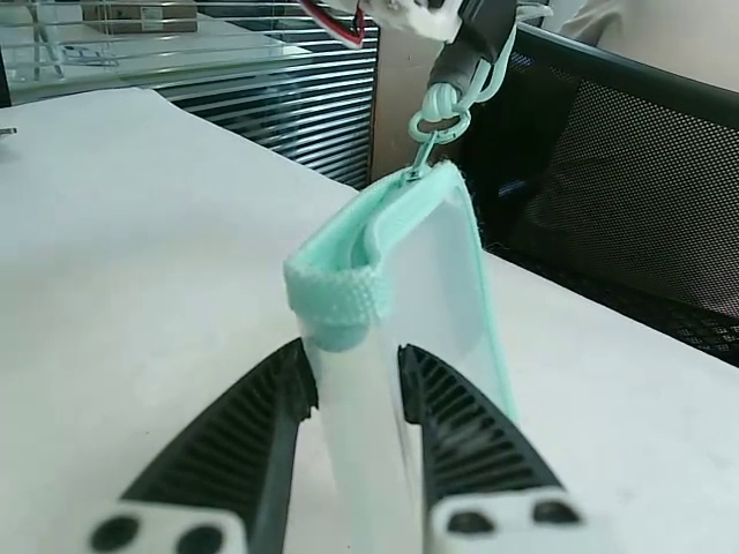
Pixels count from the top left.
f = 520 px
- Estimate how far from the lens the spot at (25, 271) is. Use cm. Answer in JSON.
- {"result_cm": 36.6}
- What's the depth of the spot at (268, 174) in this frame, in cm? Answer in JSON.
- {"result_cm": 53.8}
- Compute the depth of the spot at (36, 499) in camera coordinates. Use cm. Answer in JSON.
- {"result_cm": 24.8}
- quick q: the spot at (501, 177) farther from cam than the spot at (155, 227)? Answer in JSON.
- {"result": true}
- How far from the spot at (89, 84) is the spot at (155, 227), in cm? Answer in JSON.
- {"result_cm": 37.9}
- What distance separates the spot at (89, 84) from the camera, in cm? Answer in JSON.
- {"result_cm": 68.8}
